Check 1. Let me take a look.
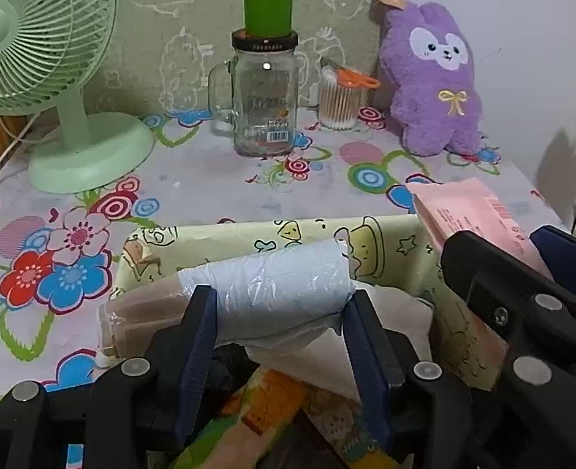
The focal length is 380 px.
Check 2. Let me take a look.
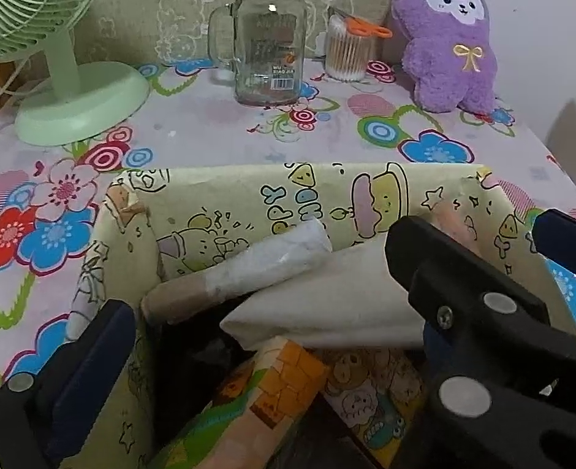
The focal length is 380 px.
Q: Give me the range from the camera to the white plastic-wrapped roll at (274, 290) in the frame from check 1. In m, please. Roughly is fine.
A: 0.12 meters
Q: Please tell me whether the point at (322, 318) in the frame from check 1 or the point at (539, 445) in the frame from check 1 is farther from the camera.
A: the point at (322, 318) in the frame from check 1
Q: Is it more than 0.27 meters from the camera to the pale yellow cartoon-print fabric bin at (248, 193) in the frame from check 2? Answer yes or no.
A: no
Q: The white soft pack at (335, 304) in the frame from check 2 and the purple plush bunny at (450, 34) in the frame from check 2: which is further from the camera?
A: the purple plush bunny
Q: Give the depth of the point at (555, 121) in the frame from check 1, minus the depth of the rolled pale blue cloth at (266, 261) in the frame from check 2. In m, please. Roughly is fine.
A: 0.46 meters
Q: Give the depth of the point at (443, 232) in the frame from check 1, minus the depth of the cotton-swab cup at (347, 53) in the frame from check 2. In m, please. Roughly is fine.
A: -0.30 meters
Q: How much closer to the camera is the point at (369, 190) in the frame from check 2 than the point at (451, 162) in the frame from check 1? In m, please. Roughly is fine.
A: 0.27 meters
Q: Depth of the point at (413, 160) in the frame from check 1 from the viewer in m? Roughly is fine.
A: 0.45 meters
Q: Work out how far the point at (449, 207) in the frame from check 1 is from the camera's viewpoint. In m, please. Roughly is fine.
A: 0.14 meters
